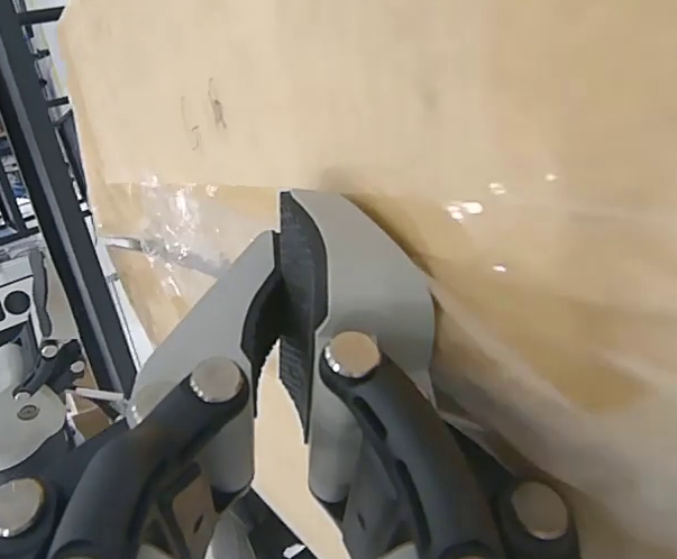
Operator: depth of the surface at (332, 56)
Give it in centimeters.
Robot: Estimated at 10.1 cm.
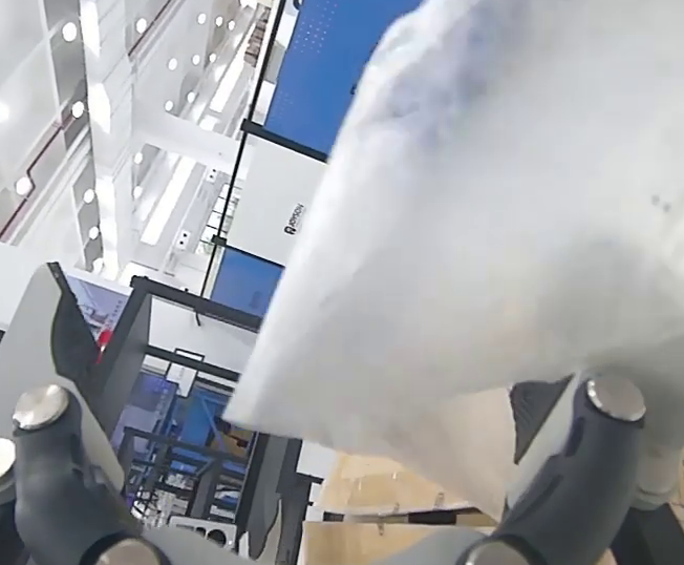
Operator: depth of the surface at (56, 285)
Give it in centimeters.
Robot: Estimated at 10.6 cm.
